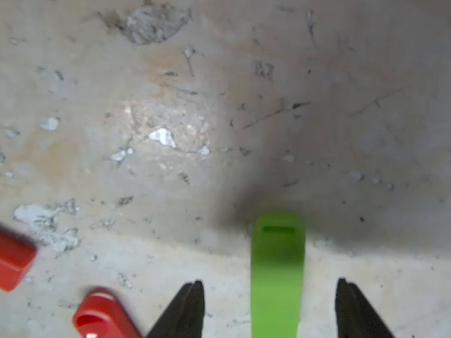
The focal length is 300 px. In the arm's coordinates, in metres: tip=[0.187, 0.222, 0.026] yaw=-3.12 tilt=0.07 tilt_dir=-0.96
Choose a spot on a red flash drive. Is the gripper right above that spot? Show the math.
Red flash drive: pixel (107, 331)
Where the gripper would land: (271, 301)
Gap right in the image ≈ -0.066 m
Gap up in the image ≈ -0.032 m
Image right, in the arm's axes = (cos(yaw), sin(yaw)) = (cos(-3.12), sin(-3.12)) = (-1.000, -0.022)
Image up, in the arm's axes = (-sin(yaw), cos(yaw)) = (0.022, -1.000)
Move = gap right · image right + gap up · image up = -0.066 · (-1.000, -0.022) + (-0.032) · (0.022, -1.000) = (0.065, 0.033) m
New position = tip + move = (0.187, 0.222) + (0.065, 0.033) = (0.252, 0.255) m
Length of the move = √(0.065² + 0.033²) = 0.073 m
Lined up (within 0.02 m)? 0.073 ≥ 0.02, so no
